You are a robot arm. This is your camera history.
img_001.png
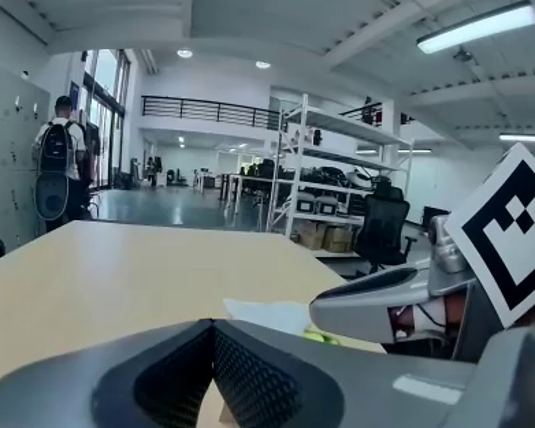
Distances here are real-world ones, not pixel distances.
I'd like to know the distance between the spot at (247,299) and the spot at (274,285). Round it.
0.10 metres.
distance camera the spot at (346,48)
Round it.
2.17 metres.
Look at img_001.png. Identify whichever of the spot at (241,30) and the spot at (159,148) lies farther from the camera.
The spot at (159,148).
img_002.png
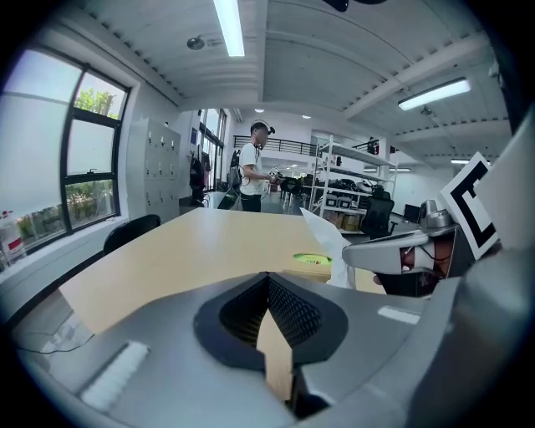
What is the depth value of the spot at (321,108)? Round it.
2.13 metres.
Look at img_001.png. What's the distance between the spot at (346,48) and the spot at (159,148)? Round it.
4.15 metres.
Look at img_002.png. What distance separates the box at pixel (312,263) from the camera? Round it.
0.26 metres.
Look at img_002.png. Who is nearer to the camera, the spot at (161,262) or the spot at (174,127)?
The spot at (161,262).
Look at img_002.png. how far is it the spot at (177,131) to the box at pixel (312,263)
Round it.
3.44 metres.
